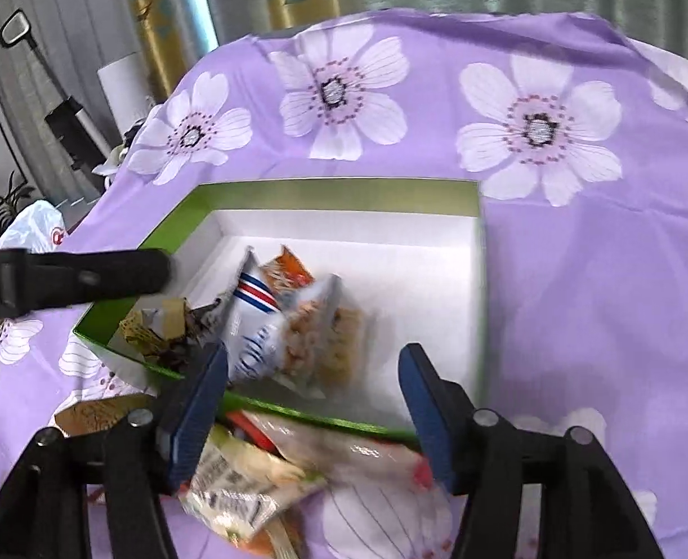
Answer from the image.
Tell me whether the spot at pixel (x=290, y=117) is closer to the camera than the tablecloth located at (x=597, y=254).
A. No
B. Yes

A.

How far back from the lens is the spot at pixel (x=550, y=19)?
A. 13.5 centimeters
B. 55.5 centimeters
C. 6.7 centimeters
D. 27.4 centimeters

D.

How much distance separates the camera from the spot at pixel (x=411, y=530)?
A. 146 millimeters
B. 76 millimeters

A.

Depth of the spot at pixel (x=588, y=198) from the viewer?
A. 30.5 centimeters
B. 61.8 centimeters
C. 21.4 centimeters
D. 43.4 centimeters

A.

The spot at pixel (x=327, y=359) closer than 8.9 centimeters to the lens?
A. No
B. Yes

A.

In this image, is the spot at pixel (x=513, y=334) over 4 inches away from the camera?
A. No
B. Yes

B.

